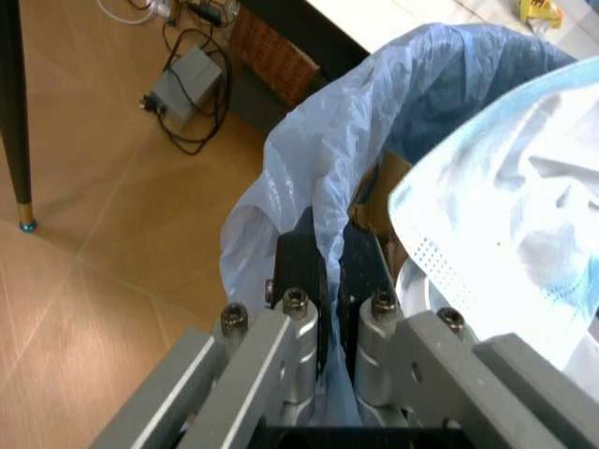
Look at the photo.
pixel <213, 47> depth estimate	119.9 cm
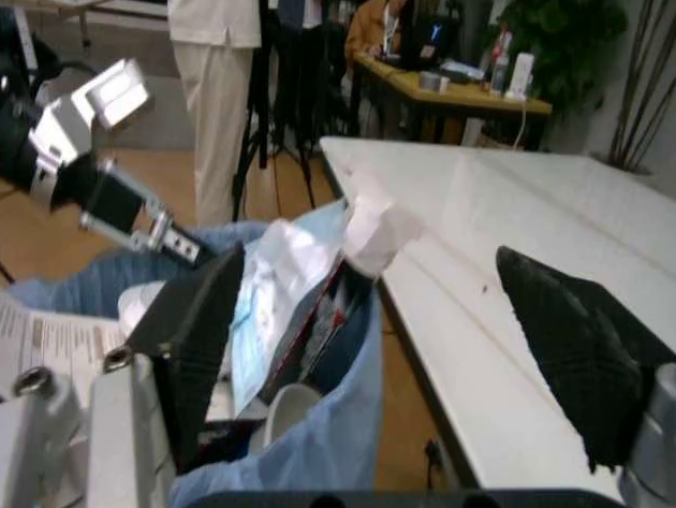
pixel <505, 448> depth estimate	26.8 cm
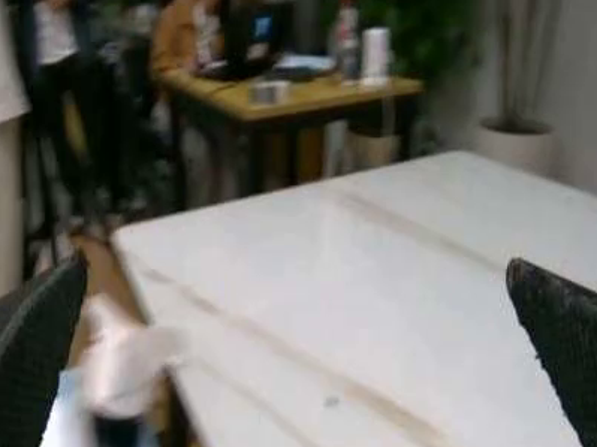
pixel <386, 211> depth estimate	83.8 cm
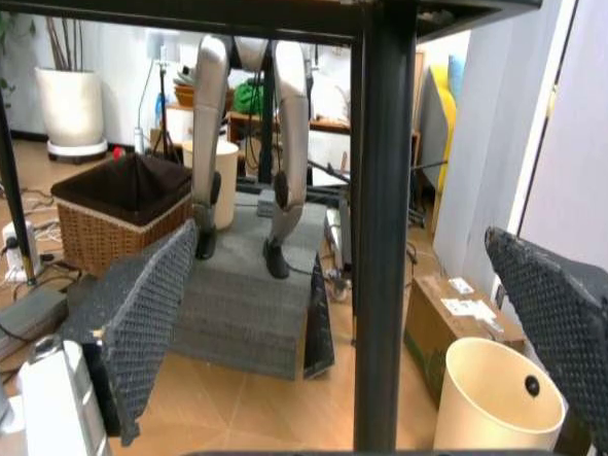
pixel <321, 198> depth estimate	192.7 cm
